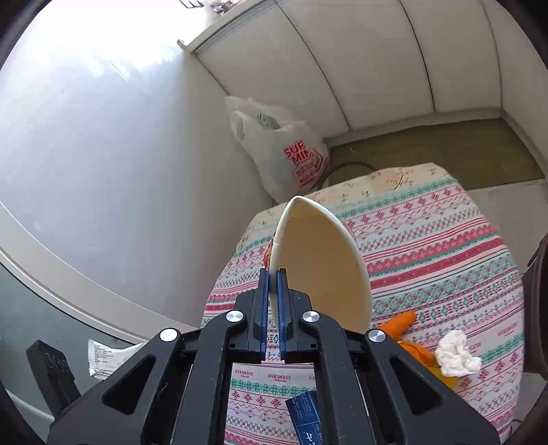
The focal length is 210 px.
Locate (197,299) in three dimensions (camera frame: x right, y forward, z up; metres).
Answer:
(-0.230, 0.579, -0.227)

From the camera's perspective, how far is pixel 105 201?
1.264ft

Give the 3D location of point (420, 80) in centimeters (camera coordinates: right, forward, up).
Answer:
(56.2, 52.1, 54.8)

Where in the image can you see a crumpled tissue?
(456, 353)

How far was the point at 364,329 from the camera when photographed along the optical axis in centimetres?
13.1

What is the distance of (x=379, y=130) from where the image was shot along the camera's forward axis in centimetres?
79.5

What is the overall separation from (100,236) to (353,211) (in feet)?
1.84

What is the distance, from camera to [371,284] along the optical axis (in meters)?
0.29

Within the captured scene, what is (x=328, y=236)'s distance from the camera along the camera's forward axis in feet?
0.44

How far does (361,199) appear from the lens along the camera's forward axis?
395mm

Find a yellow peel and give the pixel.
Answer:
[442, 377]

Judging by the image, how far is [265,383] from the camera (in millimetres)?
279

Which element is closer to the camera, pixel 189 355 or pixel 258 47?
pixel 189 355

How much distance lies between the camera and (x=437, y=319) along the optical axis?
20.1 centimetres

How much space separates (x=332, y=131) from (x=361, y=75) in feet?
1.00

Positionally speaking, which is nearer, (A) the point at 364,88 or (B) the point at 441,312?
(B) the point at 441,312

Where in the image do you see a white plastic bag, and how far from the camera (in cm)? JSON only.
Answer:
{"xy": [291, 150], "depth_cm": 76.1}

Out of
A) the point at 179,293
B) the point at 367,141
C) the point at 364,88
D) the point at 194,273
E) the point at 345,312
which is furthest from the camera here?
the point at 367,141

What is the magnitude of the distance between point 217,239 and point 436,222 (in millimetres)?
612

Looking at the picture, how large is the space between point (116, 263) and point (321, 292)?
0.48m

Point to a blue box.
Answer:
(308,418)
